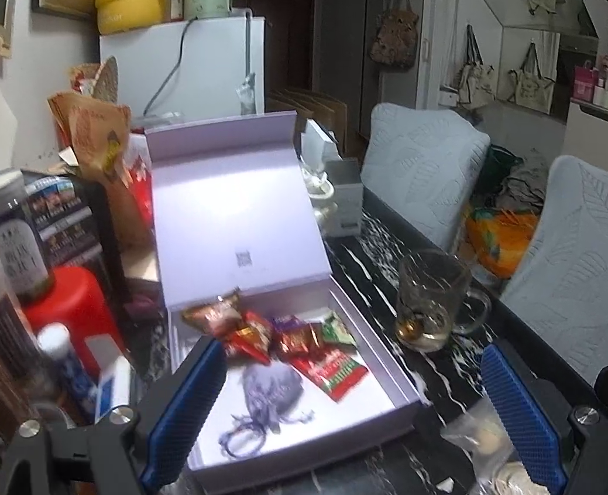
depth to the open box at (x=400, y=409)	11.8 inches
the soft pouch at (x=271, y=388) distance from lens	13.8 inches
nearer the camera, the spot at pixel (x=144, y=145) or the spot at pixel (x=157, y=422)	the spot at pixel (x=157, y=422)
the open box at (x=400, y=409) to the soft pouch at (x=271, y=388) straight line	5.2 inches
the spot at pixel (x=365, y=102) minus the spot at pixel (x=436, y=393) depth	104.1 inches
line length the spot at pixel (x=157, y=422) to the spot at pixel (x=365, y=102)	129.1 inches
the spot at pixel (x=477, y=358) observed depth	16.0 inches
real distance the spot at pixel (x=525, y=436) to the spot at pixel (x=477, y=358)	15.2 inches
